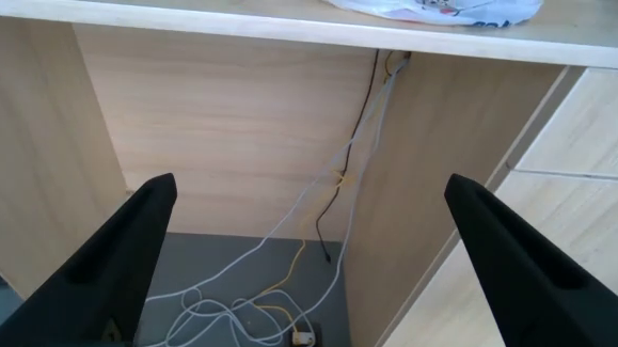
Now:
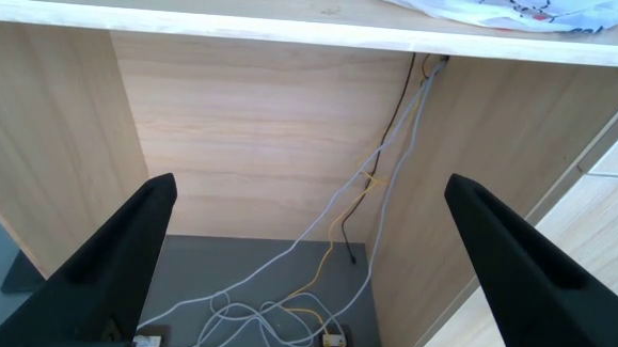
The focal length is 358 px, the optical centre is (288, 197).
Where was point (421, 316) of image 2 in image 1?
[382, 314]
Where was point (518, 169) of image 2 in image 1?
[461, 166]
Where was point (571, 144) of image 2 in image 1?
[502, 140]
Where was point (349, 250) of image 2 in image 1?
[324, 248]
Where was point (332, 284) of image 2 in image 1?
[305, 282]
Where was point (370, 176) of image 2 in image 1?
[341, 174]
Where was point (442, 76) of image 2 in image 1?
[404, 73]
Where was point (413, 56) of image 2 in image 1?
[376, 52]
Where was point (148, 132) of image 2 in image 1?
[118, 128]
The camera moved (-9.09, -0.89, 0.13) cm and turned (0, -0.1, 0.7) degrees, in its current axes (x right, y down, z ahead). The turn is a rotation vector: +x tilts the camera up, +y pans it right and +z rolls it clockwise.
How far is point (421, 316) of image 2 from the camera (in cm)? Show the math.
In image 1: (382, 314)
Lens distortion: small
Corrected for the turn = (382, 314) rotated by (0, 0.1, -0.7) degrees = (384, 313)
Disparity in x = 384 - 421 = -37 px
Pixels from centre = 384 - 288 = 96 px
Depth = (focal length · move right - pixels from centre · move ahead) / disparity = (358 · (-9.09) - 96 · 0.13) / (-37) = (-3254.22 - 12.48) / (-37) = -3266.7 / (-37) = 88.3 cm
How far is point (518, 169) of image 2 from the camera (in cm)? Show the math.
In image 1: (461, 166)
Lens distortion: small
Corrected for the turn = (461, 166) rotated by (0, 0.1, -0.7) degrees = (461, 164)
Disparity in x = 461 - 518 = -57 px
Pixels from centre = 461 - 288 = 173 px
Depth = (focal length · move right - pixels from centre · move ahead) / disparity = (358 · (-9.09) - 173 · 0.13) / (-57) = (-3254.22 - 22.49) / (-57) = -3276.71 / (-57) = 57.5 cm
